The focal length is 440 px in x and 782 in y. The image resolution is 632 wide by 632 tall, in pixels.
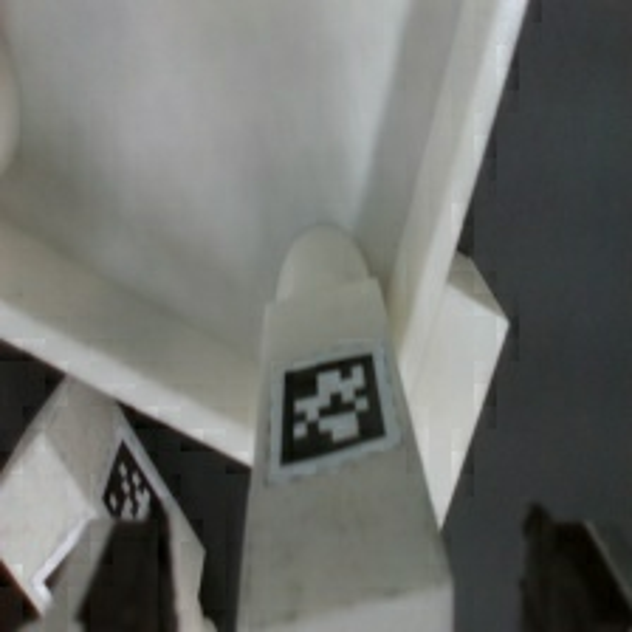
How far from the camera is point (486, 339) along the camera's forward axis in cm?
12.7

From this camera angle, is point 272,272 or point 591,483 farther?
point 591,483

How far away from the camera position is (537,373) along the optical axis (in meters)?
0.166

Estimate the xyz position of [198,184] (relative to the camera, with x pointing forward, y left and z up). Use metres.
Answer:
(0.140, 0.038, 0.022)

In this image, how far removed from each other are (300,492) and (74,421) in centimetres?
9.8

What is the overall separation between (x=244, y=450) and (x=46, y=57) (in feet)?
0.283

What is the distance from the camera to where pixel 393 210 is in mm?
144

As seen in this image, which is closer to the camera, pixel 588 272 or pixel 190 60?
pixel 190 60

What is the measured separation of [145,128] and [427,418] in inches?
3.85

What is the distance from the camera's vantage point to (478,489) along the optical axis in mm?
177

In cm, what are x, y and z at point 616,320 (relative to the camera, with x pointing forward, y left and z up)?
(16.3, -10.8, -0.2)

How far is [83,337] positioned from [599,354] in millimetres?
176

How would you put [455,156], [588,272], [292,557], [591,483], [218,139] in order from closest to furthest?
[292,557] → [455,156] → [218,139] → [588,272] → [591,483]

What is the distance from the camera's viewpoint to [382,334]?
0.103 metres

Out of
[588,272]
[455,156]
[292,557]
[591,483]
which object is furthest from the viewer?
[591,483]

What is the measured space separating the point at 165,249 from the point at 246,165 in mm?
31

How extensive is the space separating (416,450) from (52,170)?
121 mm

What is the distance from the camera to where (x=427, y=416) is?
13.2cm

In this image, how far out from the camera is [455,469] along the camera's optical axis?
0.446 feet

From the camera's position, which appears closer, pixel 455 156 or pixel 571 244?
pixel 455 156

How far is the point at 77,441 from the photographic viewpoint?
14.0cm

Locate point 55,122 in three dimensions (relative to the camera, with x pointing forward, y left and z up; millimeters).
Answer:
(133, 79, 32)

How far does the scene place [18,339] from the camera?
12.7 centimetres
